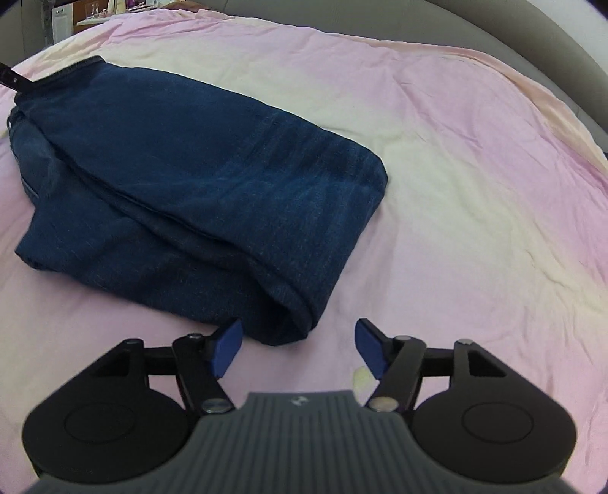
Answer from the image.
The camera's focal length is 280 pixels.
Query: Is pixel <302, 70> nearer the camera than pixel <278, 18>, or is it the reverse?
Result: Pixel <302, 70>.
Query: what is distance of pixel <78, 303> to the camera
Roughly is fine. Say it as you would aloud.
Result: Sixteen centimetres.
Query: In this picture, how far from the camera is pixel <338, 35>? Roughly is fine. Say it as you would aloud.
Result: Fifty-nine centimetres.
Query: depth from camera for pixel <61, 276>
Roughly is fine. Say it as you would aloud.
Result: Sixteen centimetres.
